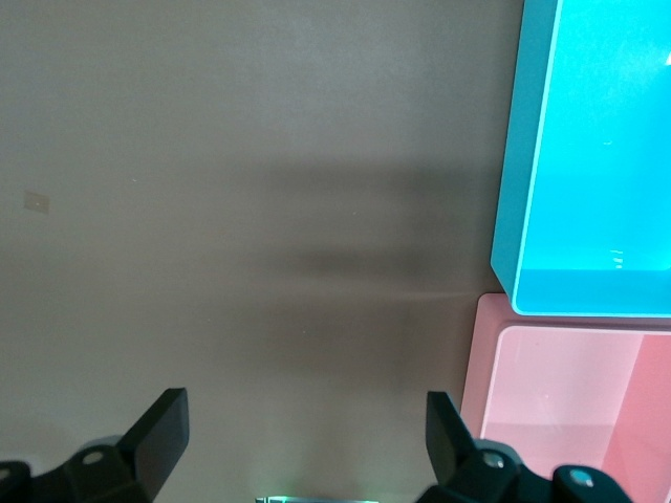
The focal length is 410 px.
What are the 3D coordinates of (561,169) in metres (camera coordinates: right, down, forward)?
(0.255, -0.096, 0.459)

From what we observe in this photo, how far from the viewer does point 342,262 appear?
19.82 inches

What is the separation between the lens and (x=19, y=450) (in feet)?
2.038

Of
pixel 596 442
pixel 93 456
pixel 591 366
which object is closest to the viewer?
pixel 93 456

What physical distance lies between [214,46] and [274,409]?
47.2 cm

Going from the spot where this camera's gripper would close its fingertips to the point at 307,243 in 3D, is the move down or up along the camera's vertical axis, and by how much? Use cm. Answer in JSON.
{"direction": "up", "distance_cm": 7.1}

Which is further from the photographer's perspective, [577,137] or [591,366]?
[591,366]

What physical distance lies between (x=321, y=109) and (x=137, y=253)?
0.288 meters

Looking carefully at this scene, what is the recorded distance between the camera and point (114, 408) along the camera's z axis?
23.23 inches

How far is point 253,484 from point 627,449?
0.542 metres

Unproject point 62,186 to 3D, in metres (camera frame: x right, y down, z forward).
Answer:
(-0.331, -0.081, 0.482)

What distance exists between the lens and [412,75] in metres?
0.431

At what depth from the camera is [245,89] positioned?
44.0cm

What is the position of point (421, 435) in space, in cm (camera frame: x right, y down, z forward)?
(12.3, 26.7, 59.0)

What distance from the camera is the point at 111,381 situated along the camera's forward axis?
0.574 metres

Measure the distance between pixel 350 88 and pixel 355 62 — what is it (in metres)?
0.027

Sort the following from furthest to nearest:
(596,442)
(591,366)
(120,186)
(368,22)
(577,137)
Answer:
(596,442)
(591,366)
(120,186)
(577,137)
(368,22)

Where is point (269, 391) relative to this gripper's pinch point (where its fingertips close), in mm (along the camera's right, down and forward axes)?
(-85, 136, 408)

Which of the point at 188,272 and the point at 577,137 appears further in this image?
the point at 188,272

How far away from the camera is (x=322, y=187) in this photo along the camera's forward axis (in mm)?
473

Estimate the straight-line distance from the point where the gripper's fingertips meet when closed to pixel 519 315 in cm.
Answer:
34.3

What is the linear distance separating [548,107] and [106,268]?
0.561 meters

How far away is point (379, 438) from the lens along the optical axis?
1.951ft

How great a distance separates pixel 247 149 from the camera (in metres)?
0.461

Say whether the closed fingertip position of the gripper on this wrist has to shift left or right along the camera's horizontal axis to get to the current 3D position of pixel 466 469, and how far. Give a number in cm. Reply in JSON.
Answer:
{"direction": "right", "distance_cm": 4.4}

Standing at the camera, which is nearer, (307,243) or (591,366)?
(307,243)

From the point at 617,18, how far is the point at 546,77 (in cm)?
15.5
